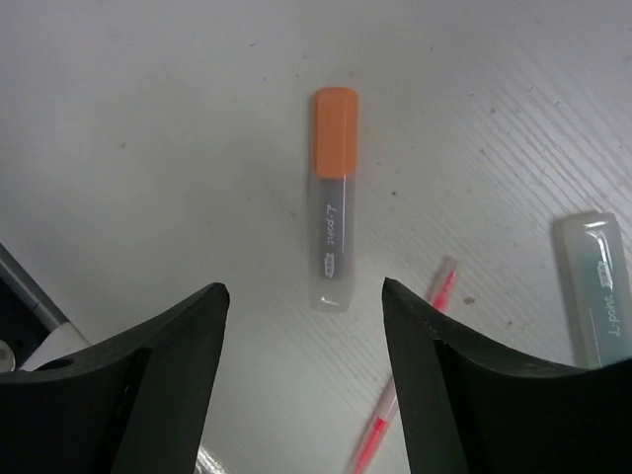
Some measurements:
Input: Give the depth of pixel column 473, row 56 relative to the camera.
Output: 19.2 cm
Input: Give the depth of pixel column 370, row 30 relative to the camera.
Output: 19.9 cm
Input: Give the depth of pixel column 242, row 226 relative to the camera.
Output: 22.8 cm
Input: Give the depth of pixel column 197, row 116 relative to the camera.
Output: 22.3 cm
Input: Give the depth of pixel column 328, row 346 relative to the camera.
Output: 23.0 cm
